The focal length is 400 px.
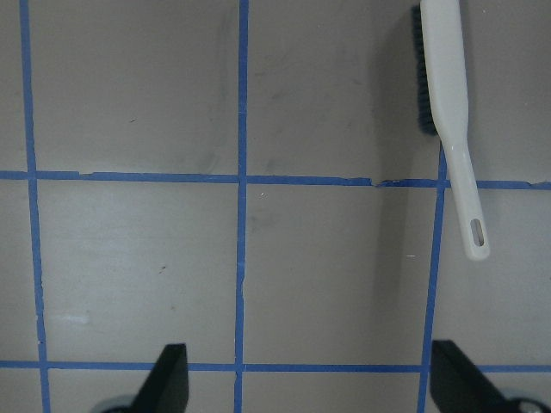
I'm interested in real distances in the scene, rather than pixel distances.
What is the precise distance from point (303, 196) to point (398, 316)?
0.195 m

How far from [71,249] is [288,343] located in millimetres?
290

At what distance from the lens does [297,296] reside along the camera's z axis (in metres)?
0.495

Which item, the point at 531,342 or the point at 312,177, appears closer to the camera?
the point at 312,177

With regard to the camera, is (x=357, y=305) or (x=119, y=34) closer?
(x=119, y=34)

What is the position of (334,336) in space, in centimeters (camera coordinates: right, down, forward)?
(6.8, 16.9, 50.4)

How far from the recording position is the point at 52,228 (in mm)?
475

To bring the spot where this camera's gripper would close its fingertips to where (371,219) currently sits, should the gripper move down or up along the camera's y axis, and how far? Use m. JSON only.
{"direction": "up", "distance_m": 0.041}

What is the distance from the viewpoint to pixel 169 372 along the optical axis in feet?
0.402

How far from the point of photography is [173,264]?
0.485 m

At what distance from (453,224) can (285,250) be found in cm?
20.8

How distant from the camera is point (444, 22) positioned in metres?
0.410

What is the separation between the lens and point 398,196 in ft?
1.575

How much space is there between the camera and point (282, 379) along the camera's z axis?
0.511 meters

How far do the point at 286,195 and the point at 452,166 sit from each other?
18.6 cm

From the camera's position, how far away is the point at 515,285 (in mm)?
501

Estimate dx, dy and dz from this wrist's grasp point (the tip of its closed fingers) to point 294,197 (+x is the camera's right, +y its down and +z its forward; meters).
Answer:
(0.005, -0.068, 0.317)

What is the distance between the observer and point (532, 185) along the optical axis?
48.3 centimetres

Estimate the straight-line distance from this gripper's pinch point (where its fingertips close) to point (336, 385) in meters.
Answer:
0.400

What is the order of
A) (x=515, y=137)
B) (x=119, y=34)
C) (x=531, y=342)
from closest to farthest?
(x=119, y=34), (x=515, y=137), (x=531, y=342)

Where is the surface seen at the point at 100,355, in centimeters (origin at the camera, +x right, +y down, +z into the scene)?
(-22.7, 19.2, 50.0)

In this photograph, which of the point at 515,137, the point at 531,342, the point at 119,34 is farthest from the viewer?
the point at 531,342

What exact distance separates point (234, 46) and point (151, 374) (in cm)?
40.1

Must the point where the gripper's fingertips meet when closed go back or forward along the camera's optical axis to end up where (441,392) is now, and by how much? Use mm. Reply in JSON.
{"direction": "back", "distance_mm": 23}

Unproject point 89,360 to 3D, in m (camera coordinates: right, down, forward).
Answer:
(-0.241, 0.199, 0.501)

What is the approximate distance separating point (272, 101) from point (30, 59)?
0.905ft

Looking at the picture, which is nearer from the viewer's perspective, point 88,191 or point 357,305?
point 88,191
